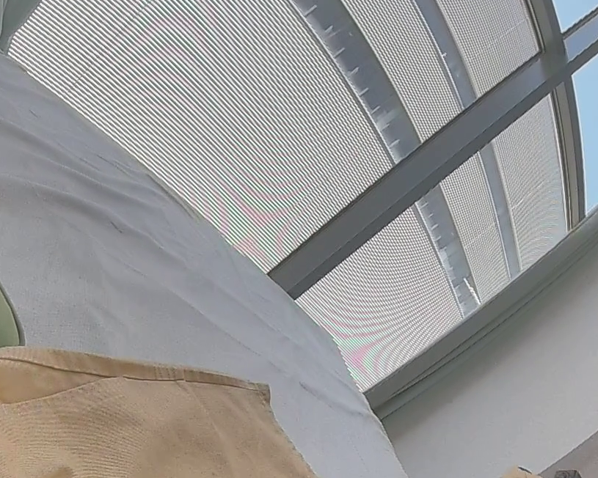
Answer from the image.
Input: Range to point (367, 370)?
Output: 2.02 meters
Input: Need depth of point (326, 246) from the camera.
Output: 1.60 meters
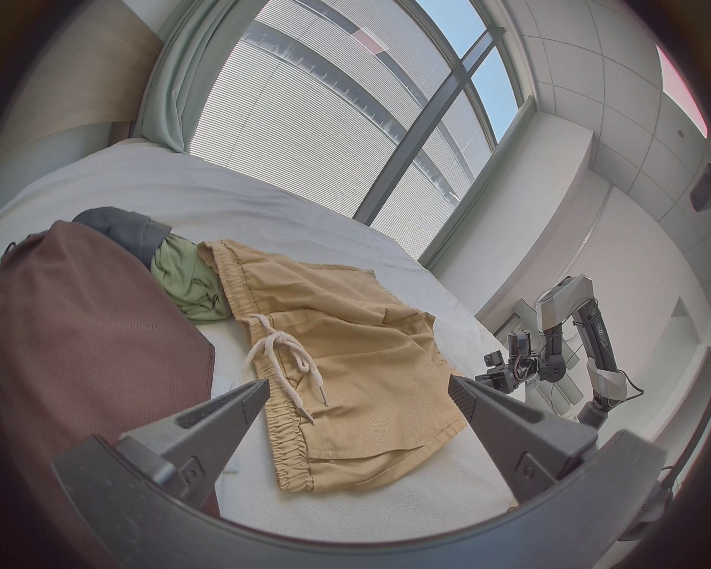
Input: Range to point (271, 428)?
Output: 0.14 meters
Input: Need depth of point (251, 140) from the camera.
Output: 0.81 meters
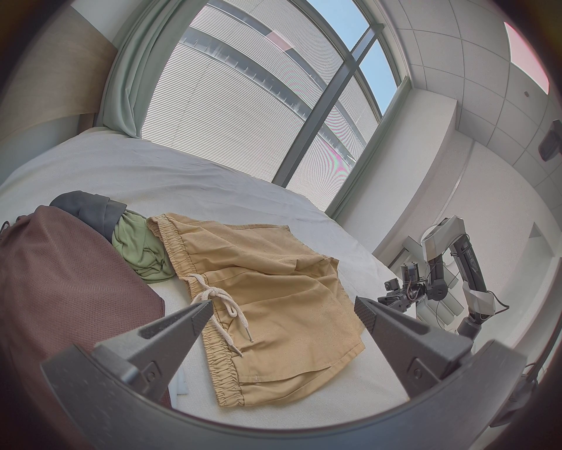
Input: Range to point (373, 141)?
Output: 1.72 meters
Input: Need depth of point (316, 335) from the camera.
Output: 0.24 meters
